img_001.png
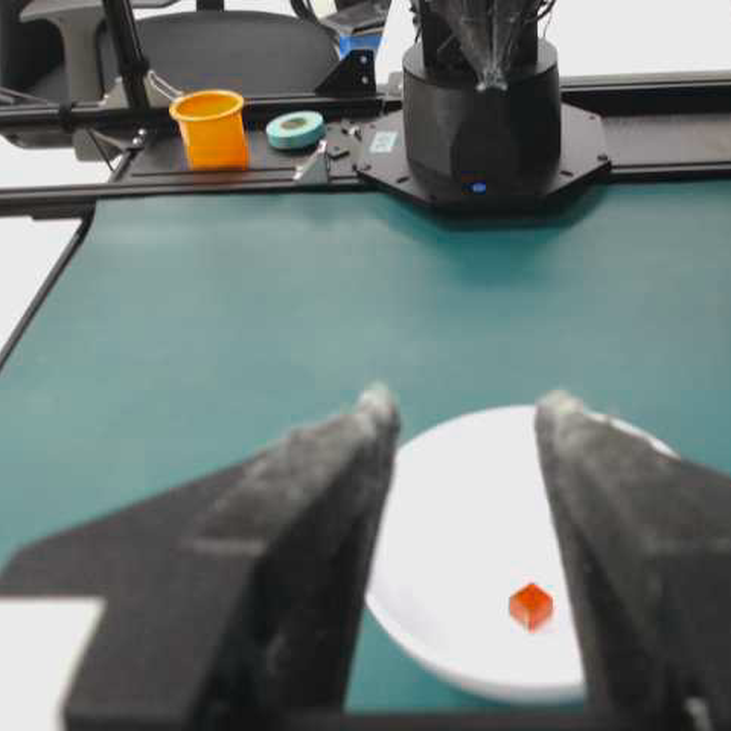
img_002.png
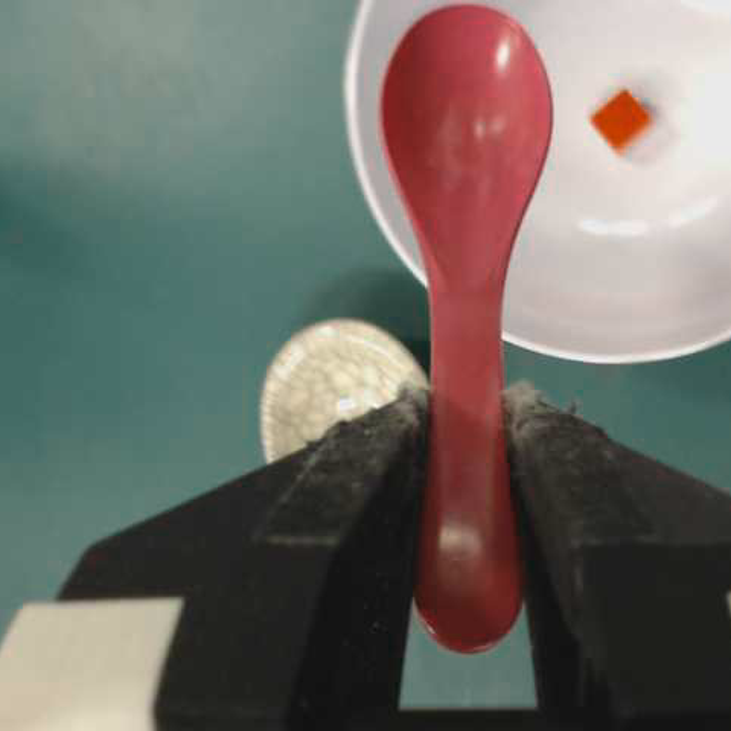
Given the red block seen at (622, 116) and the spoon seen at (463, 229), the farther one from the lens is the red block.
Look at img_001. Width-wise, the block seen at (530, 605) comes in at 2 centimetres.
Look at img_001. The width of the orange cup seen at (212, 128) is 5 centimetres.
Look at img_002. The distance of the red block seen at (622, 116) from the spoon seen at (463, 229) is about 16 centimetres.
